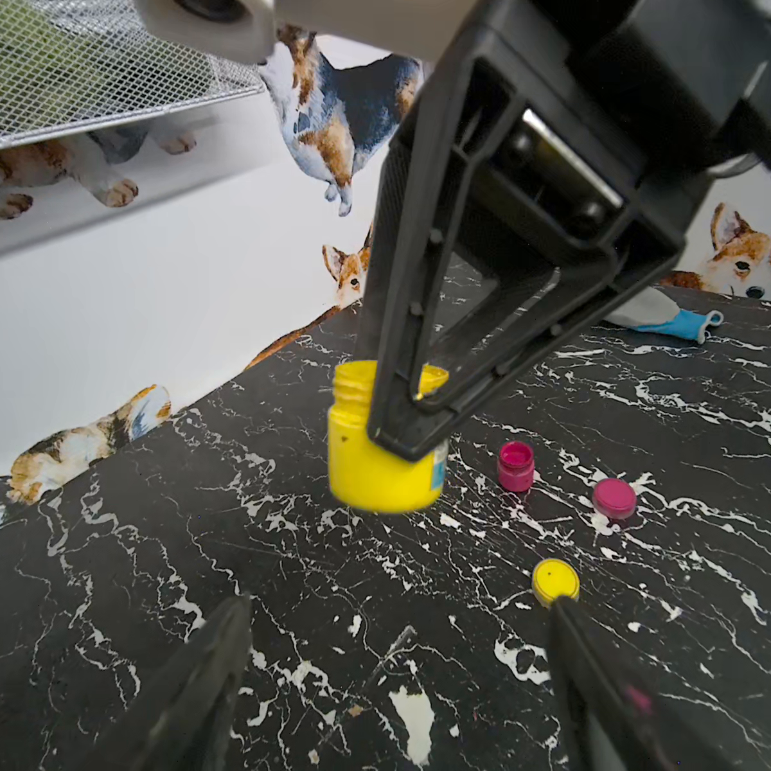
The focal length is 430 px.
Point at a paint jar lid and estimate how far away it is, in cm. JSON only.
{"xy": [553, 579], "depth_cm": 32.5}
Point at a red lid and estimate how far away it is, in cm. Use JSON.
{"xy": [613, 493], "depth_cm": 37.4}
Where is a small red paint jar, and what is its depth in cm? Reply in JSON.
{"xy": [514, 464], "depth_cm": 40.3}
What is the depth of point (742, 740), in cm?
24.6
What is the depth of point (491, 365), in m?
0.100
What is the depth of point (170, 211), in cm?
57.4
